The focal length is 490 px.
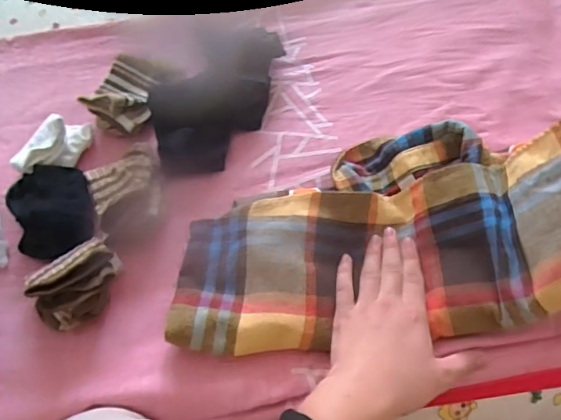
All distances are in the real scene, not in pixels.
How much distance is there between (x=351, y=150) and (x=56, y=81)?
42.6 centimetres

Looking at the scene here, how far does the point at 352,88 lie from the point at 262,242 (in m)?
0.273

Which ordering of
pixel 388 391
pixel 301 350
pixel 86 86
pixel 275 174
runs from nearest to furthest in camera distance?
pixel 388 391
pixel 301 350
pixel 275 174
pixel 86 86

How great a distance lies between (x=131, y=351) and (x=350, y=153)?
0.322m

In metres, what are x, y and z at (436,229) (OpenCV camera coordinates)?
(0.158, 0.020, 0.495)

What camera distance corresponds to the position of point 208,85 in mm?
592

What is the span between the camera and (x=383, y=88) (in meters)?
0.646

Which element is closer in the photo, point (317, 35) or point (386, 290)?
point (386, 290)

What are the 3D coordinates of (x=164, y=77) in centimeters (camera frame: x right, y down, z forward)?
(-15.5, -17.6, 64.9)

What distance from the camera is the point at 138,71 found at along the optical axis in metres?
0.641

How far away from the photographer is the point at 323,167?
0.582 meters

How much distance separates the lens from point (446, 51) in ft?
2.182

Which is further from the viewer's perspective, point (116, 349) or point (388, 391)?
point (116, 349)

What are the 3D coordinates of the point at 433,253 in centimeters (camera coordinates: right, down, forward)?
(15.6, 4.4, 49.6)

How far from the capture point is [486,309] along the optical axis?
17.64 inches

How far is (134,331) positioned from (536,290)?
374 mm

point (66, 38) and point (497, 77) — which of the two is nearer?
point (497, 77)

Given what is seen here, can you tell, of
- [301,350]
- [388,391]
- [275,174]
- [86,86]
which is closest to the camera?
[388,391]

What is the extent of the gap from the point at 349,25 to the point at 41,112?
17.57 inches

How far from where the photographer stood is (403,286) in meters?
0.479

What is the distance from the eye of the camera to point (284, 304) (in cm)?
46.5

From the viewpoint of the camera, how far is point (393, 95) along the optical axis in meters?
0.639

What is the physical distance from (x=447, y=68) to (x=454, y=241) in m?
0.279
